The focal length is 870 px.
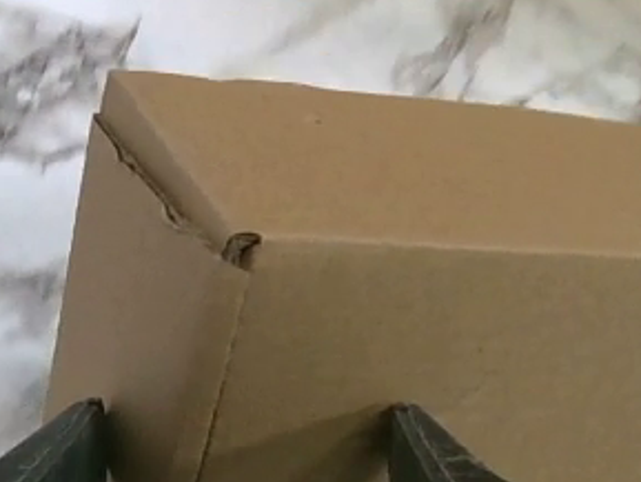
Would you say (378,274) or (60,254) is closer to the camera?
(378,274)

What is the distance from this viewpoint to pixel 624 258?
6.27 inches

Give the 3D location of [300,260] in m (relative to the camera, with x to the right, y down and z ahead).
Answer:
(-0.003, 0.003, 0.124)

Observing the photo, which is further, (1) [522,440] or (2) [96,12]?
(2) [96,12]

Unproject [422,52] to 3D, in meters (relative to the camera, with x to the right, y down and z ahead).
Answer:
(0.047, -0.087, 0.415)

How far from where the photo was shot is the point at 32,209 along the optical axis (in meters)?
0.29

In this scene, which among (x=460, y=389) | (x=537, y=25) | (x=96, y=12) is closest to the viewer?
(x=460, y=389)

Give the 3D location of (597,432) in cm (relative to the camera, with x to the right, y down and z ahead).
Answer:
(5.7, 3.9, 17.8)

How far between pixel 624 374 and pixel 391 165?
0.215ft

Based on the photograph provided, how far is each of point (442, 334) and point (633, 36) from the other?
1.360ft

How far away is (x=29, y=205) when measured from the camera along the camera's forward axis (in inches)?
11.53

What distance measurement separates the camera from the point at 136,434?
5.49 inches

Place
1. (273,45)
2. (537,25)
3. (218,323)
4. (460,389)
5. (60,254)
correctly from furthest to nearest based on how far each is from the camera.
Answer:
(537,25) > (273,45) > (60,254) > (460,389) > (218,323)

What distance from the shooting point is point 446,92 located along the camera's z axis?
41.4cm

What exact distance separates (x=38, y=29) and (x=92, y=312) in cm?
19.3

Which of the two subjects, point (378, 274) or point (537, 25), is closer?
point (378, 274)

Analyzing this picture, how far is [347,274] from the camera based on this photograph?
0.13 meters

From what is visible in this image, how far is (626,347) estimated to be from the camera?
0.560 feet

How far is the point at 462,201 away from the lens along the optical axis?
0.500ft

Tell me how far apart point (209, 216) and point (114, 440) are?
0.05 m

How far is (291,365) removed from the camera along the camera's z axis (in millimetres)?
130

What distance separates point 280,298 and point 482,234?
0.128ft

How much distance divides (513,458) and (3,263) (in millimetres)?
185
